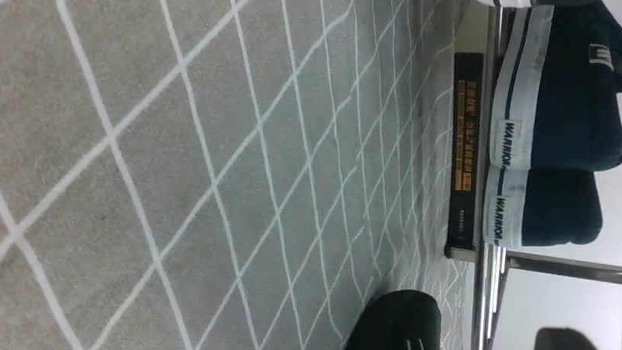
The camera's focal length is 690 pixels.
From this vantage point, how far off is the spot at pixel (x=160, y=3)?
8.0 inches
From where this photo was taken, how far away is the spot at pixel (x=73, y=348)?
7.2 inches
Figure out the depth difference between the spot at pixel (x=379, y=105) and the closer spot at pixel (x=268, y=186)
6.0 inches
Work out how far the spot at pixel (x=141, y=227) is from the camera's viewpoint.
8.1 inches
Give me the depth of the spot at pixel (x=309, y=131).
13.0 inches
